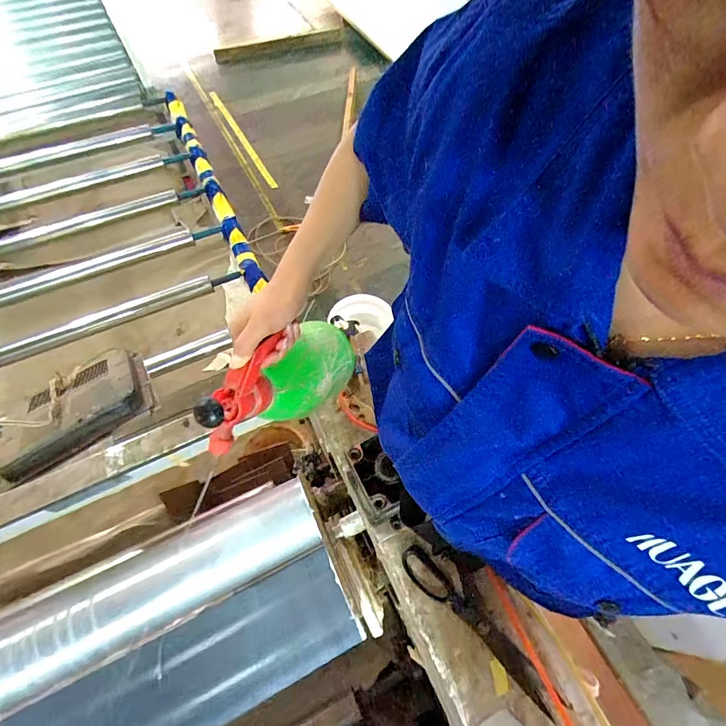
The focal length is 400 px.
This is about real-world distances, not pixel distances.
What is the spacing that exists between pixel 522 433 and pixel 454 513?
105 millimetres

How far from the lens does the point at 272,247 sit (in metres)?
2.545

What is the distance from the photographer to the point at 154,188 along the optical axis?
2451mm

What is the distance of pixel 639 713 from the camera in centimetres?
134.5

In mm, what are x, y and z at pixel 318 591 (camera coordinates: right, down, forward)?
(-87, 443, 769)

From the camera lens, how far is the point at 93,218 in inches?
59.81

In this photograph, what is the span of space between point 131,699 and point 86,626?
0.506ft

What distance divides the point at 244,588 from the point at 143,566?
0.203 metres

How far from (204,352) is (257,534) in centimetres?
64.1

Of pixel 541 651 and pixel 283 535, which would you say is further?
pixel 283 535

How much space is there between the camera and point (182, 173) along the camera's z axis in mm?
2400

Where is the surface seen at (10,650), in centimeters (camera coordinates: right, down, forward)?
(-63.0, 51.4, 71.0)

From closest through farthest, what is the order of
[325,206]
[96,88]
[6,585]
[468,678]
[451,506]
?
[451,506], [325,206], [468,678], [6,585], [96,88]

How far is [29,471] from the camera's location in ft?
2.404

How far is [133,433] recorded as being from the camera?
2.613ft

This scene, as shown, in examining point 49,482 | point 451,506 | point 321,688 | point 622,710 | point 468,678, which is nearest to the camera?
point 451,506

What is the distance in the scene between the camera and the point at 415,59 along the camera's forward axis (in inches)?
11.88

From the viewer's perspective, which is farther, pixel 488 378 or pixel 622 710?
pixel 622 710

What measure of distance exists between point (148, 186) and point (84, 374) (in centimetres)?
194.0

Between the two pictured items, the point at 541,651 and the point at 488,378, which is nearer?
the point at 488,378

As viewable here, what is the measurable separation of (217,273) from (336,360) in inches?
83.15

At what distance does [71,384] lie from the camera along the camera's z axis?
881mm

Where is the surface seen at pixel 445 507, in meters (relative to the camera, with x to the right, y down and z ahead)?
(0.068, 0.119, 0.326)
